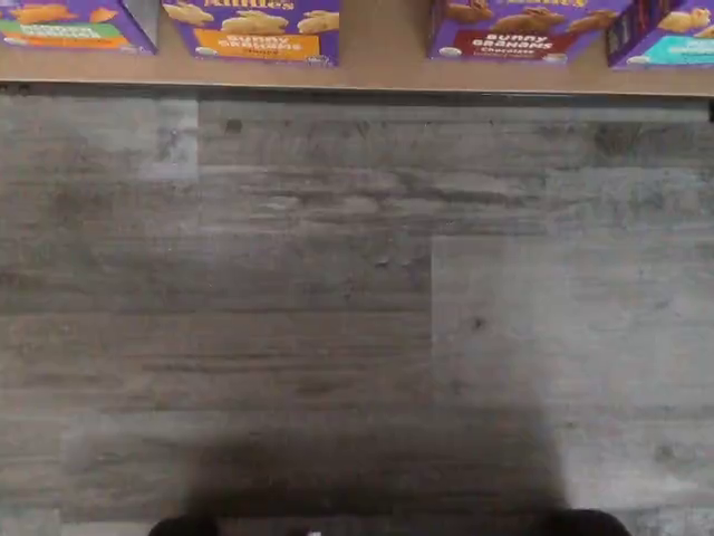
### Give me the depth of the surface at x=366, y=142. Report lengths in millimeters. No need to be exact.
around 724 mm

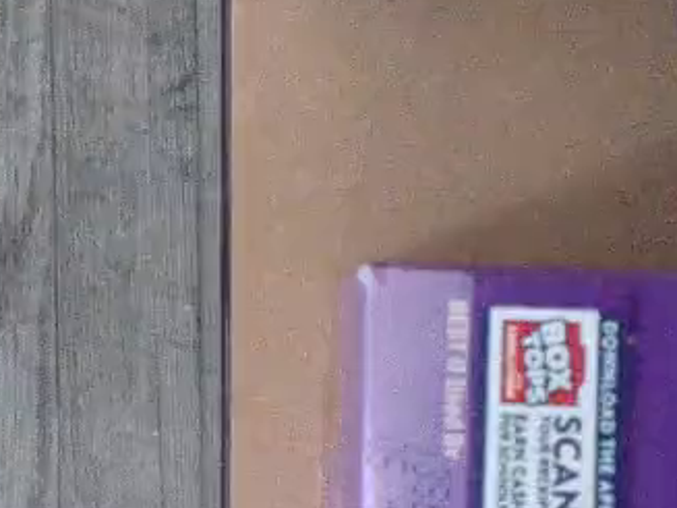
### Give me the depth of the surface at x=493, y=397. Report lengths in millimeters. No need to be exact.
around 141 mm

